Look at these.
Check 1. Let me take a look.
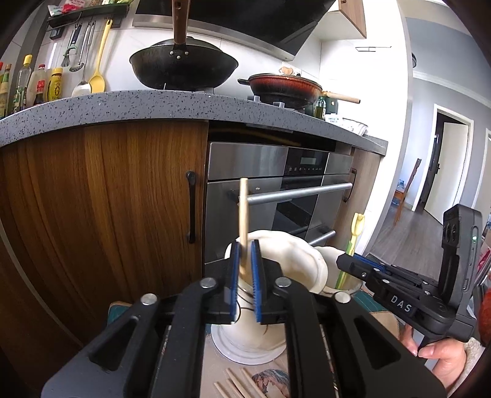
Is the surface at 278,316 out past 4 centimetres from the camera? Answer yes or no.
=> Yes
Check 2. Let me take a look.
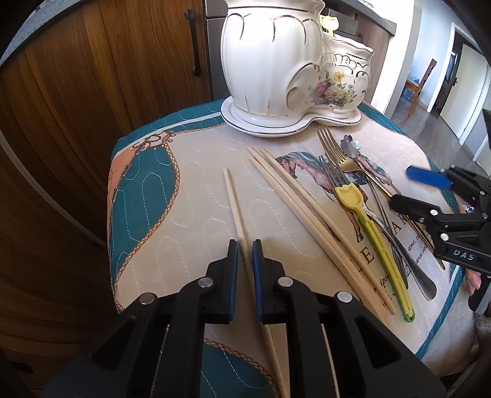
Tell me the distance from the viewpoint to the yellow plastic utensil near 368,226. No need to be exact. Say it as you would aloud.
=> Thirteen centimetres
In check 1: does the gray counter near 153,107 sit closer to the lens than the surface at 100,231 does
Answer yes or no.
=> Yes
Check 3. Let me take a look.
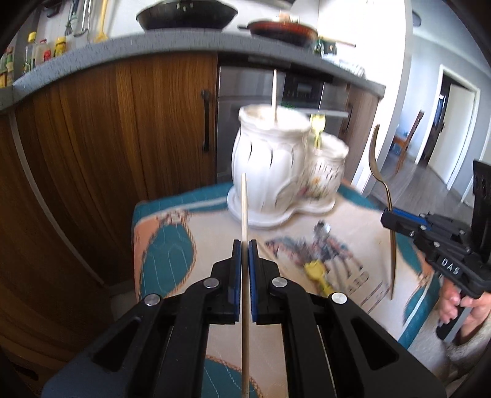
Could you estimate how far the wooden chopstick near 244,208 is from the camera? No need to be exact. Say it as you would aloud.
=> Fifteen centimetres
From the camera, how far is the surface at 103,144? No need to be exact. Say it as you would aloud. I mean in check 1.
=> Twenty-two centimetres
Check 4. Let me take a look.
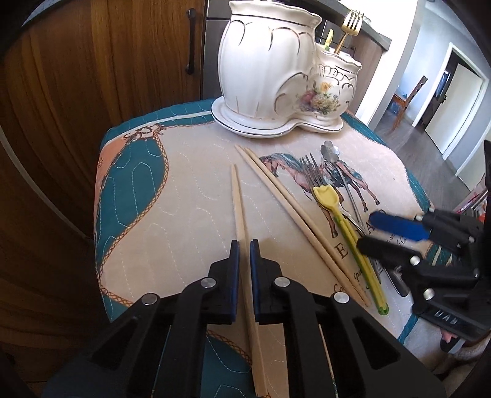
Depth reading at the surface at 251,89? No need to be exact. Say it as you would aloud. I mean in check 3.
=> Forty-two centimetres
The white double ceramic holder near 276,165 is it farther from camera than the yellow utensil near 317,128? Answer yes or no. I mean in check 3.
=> No
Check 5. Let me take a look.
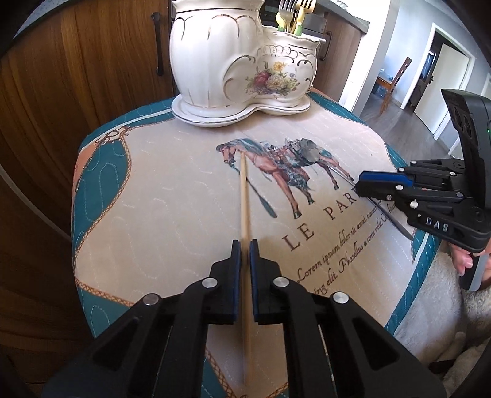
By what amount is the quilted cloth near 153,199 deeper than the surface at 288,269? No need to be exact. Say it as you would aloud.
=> Two centimetres
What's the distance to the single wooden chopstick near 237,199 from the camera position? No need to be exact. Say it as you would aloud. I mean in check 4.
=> Sixteen centimetres
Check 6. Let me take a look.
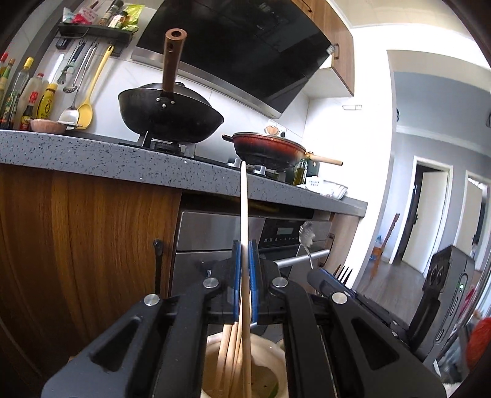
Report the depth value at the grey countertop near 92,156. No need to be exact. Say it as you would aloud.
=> Seventeen centimetres
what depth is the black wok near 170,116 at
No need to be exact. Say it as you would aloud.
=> Forty-two centimetres
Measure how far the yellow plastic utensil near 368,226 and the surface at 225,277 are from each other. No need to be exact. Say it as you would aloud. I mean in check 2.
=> Twelve centimetres
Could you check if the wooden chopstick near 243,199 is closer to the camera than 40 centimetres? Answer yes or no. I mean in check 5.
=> Yes
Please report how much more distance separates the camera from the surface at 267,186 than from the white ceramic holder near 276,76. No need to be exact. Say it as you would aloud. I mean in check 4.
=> Four centimetres
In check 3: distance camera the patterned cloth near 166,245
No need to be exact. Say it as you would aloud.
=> Twenty-three centimetres
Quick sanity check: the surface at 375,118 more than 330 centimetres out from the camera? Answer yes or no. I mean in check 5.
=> No
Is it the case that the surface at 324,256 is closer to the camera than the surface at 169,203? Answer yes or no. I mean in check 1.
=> Yes
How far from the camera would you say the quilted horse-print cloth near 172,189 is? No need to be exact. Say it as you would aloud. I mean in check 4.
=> Sixteen centimetres
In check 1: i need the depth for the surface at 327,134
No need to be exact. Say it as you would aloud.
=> Forty-six centimetres
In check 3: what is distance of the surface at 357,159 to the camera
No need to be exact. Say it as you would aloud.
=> One hundred five centimetres
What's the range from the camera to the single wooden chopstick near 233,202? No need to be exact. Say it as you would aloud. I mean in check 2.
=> Fifteen centimetres
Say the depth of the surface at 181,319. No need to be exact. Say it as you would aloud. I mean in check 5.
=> Five centimetres
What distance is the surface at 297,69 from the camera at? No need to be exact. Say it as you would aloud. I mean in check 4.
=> Thirteen centimetres
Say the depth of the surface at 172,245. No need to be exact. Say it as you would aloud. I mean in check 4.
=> Thirteen centimetres
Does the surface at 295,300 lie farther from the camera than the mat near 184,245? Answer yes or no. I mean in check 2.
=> No
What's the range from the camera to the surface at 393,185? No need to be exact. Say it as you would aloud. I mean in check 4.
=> Twenty centimetres
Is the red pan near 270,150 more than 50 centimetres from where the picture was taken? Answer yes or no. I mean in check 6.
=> Yes
